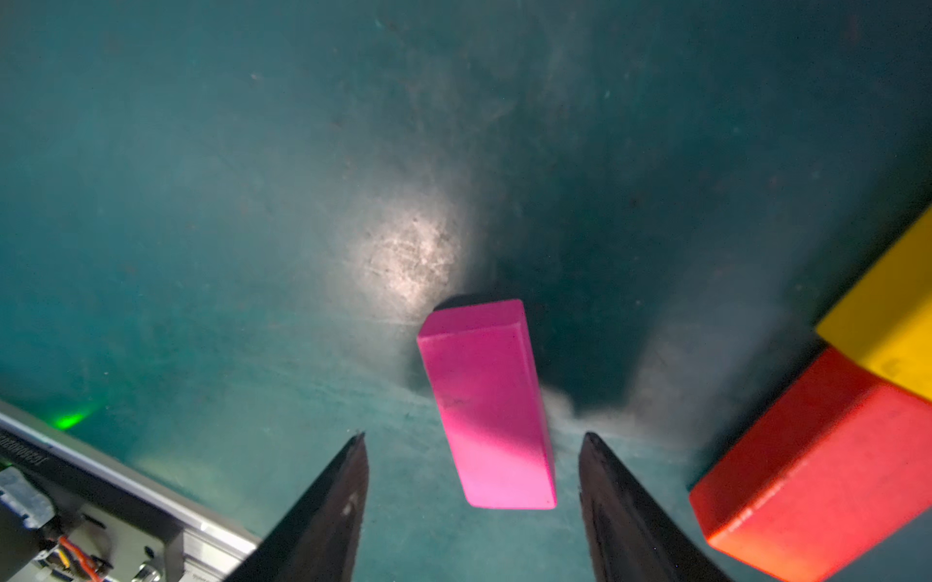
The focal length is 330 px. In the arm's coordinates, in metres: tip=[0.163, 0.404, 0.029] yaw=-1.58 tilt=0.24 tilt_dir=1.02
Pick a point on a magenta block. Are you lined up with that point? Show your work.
Magenta block: pixel (486, 403)
Going straight down, the gripper lands at: (469, 455)
Offset right in the image: about 0.005 m
Offset up in the image: about 0.019 m
Image right, in the arm's axes = (cos(yaw), sin(yaw)) = (cos(-1.58), sin(-1.58)) = (-0.009, -1.000)
Image up, in the arm's axes = (-sin(yaw), cos(yaw)) = (1.000, -0.009)
Move = offset right * image right + offset up * image up = 0.005 * (-0.009, -1.000) + 0.019 * (1.000, -0.009) = (0.019, -0.005) m
New position = tip + move = (0.163, 0.404) + (0.019, -0.005) = (0.182, 0.399) m
Length of the move = sqrt(0.019^2 + (-0.005)^2) = 0.01965 m
Lined up (within 0.02 m)? 0.01965 < 0.02, so yes
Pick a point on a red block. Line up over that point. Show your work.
Red block: pixel (818, 478)
Going straight down, the gripper lands at: (469, 455)
Offset right in the image: about 0.087 m
Offset up in the image: about 0.010 m (as if seen from straight overhead; perspective puts the point's pixel below the landing spot)
Image right, in the arm's axes = (cos(yaw), sin(yaw)) = (cos(-1.58), sin(-1.58)) = (-0.009, -1.000)
Image up, in the arm's axes = (-sin(yaw), cos(yaw)) = (1.000, -0.009)
Move = offset right * image right + offset up * image up = 0.087 * (-0.009, -1.000) + 0.010 * (1.000, -0.009) = (0.009, -0.087) m
New position = tip + move = (0.163, 0.404) + (0.009, -0.087) = (0.172, 0.317) m
Length of the move = sqrt(0.009^2 + (-0.087)^2) = 0.087 m
Lined up to begin with (within 0.02 m)? 0.087 >= 0.02, so no
